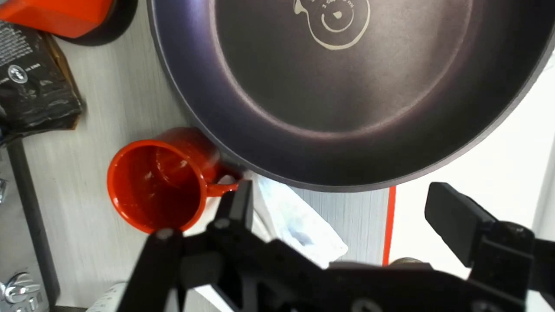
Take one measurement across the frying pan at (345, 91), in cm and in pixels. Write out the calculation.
Actual size ≈ 27.3 cm
Opposite edges: (180, 95), (523, 95)
Size in pixels = 523 - 180 = 343 px
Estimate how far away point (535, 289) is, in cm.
11.6
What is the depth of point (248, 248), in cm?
9.9
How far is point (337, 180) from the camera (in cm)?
28.8
